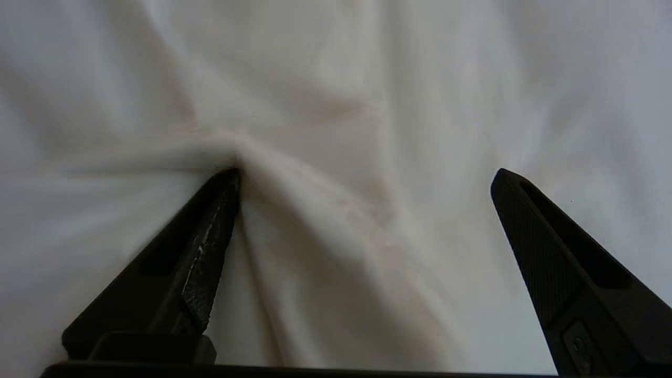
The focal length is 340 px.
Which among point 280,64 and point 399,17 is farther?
point 399,17

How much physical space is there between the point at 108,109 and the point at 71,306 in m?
0.088

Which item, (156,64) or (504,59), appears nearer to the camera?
(156,64)

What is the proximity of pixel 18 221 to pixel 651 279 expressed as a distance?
382 mm

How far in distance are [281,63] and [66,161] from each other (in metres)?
0.112

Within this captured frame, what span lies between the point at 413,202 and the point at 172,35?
6.10 inches

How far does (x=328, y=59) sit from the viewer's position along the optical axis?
200 millimetres

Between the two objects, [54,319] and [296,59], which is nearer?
[54,319]

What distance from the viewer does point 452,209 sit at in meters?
0.201

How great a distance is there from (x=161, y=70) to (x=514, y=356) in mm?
256

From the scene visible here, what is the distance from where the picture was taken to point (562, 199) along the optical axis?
0.770 ft

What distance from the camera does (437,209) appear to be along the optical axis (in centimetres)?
19.8

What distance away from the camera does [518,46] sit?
0.270 metres

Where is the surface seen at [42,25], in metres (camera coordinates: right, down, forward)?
(-0.140, -0.079, 0.159)

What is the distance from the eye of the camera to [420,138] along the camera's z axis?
0.679 ft

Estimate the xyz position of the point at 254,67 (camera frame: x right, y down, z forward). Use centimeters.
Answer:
(-4.6, -6.8, 18.3)

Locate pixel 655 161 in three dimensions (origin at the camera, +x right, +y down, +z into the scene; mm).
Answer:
(251, -27, 272)

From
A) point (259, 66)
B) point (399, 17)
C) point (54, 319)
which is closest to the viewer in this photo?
point (54, 319)

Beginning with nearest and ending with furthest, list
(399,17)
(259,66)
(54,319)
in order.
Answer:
(54,319)
(259,66)
(399,17)

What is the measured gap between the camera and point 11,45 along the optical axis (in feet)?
0.511

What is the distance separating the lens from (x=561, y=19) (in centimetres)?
29.8

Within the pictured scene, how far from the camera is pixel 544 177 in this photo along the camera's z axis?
0.755 ft

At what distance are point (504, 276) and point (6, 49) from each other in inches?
10.99
